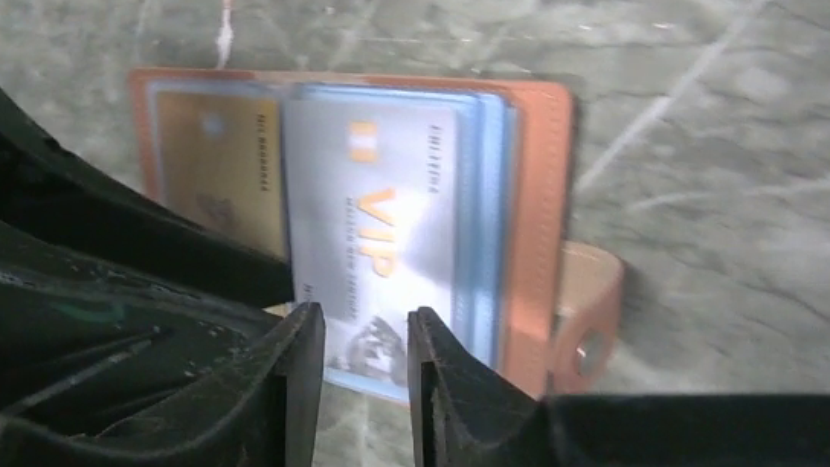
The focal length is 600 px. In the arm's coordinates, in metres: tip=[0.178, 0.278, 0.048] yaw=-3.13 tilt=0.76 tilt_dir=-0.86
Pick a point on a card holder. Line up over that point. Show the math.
Card holder: at (562, 316)
Where the gripper would land: (426, 276)
Error right in the picture ≈ 0.037 m
Error up in the picture ≈ -0.007 m
Picture right, in the arm's axes = (cos(yaw), sin(yaw)) = (cos(-3.13), sin(-3.13)) = (-1.000, -0.012)
Picture up, in the arm's axes = (-sin(yaw), cos(yaw)) = (0.012, -1.000)
Move = error right × picture right + error up × picture up = 0.037 × (-1.000, -0.012) + (-0.007) × (0.012, -1.000) = (-0.037, 0.007) m
New position = tip + move = (0.178, 0.278) + (-0.037, 0.007) = (0.141, 0.285) m
Length of the move = √((-0.037)² + 0.007²) = 0.038 m
Lined up before the move (within 0.02 m)? 0.038 ≥ 0.02, so no
